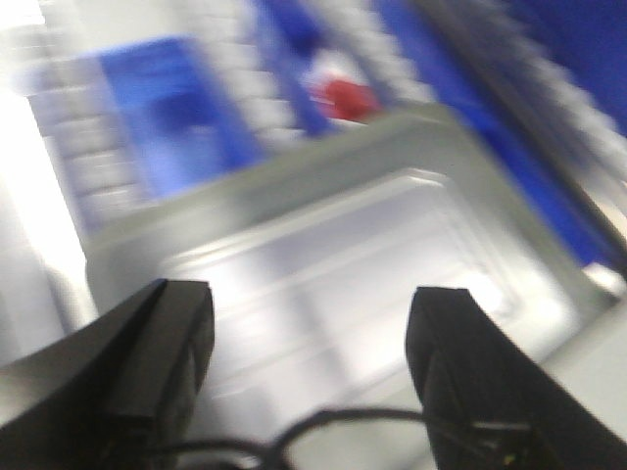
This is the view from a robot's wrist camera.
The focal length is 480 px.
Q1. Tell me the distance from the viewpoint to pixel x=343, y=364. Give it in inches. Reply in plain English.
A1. The distance between the lens and pixel x=343, y=364 is 14.0in.

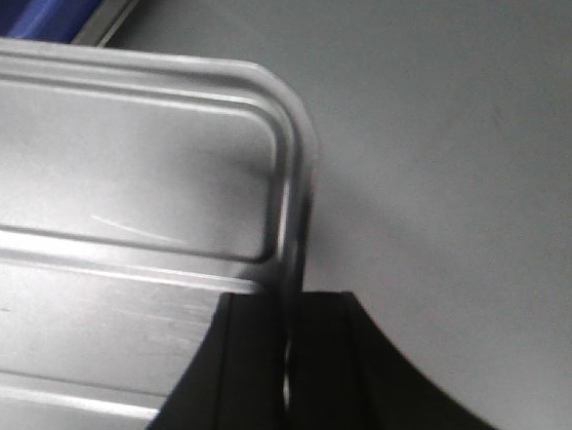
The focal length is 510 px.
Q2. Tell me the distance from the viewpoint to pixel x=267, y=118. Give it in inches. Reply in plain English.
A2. The distance between the lens and pixel x=267, y=118 is 4.8in.

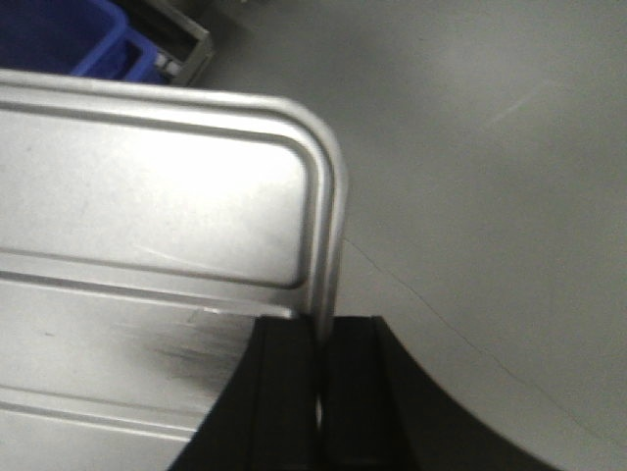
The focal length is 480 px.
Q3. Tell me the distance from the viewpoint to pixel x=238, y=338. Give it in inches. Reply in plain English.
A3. The distance between the lens and pixel x=238, y=338 is 4.6in.

